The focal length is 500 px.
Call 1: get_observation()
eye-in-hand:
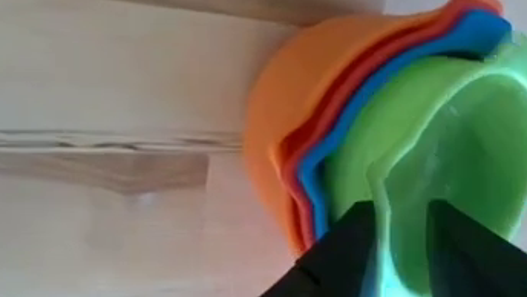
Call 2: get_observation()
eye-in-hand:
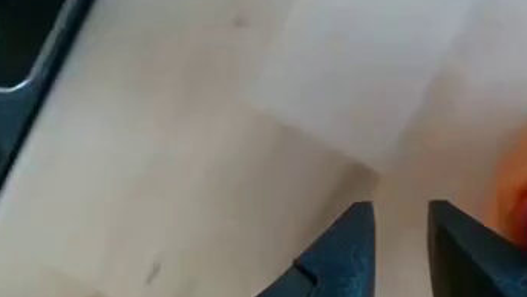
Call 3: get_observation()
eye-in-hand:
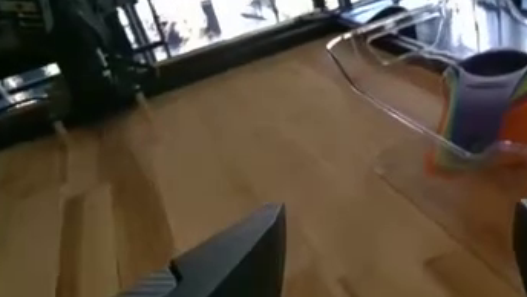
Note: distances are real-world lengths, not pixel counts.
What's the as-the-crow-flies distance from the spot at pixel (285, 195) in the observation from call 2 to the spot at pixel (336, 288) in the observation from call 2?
7.6 cm
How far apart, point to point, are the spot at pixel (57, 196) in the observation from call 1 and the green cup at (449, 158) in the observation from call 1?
11.6 cm
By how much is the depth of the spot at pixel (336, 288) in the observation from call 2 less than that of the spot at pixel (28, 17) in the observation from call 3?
46.8 cm
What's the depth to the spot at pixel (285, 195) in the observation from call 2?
14.1 cm
